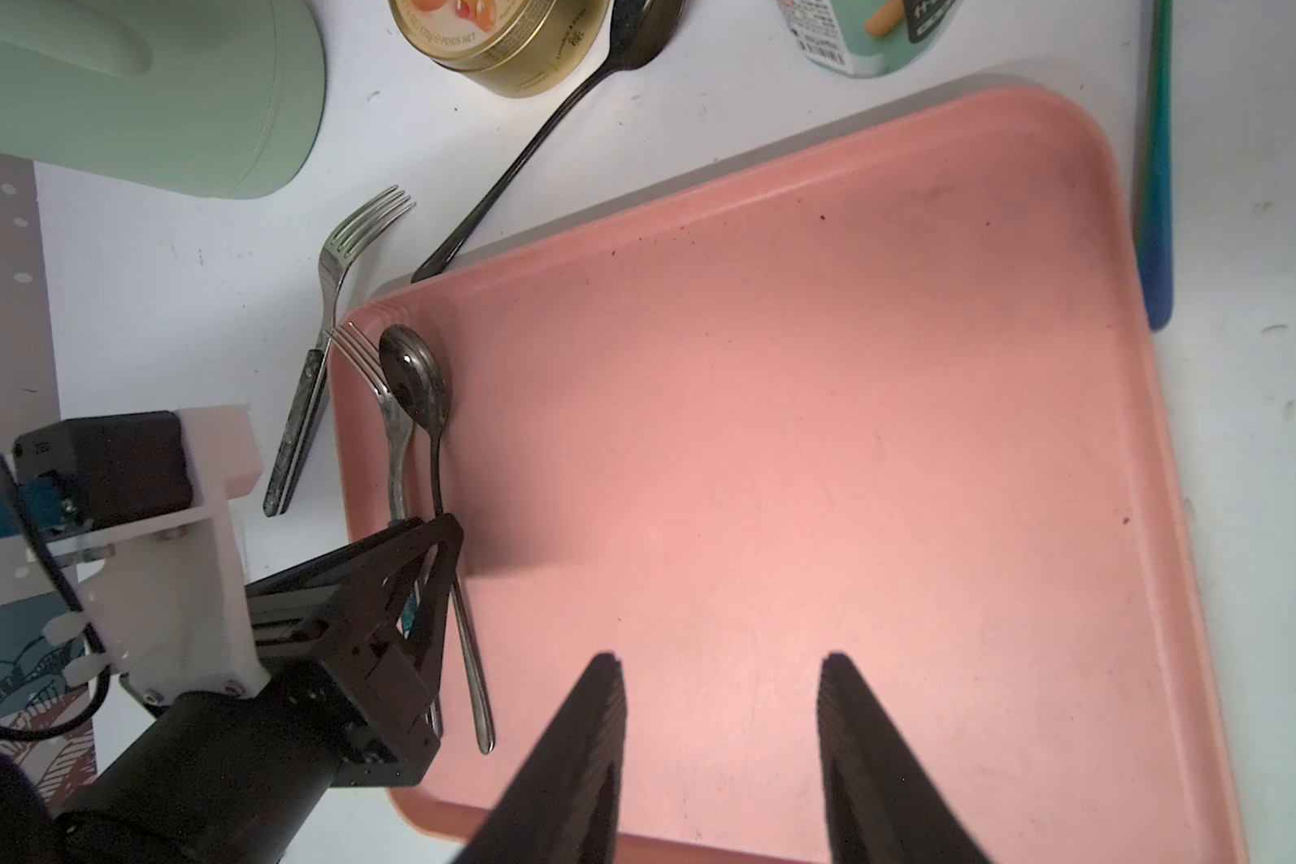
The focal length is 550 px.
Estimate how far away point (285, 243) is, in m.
0.35
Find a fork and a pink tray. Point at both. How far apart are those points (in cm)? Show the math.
Fork: at (376, 215), depth ≈ 30.6 cm
Pink tray: at (805, 435), depth ≈ 22.0 cm
Gap across the image ≈ 24.9 cm
Depth gap = 30.6 - 22.0 = 8.6 cm
Total distance = √(gap across the image² + depth gap²) = √(24.9² + 8.6²) = 26.3 cm
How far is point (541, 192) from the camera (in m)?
0.27
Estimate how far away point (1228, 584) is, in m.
0.17
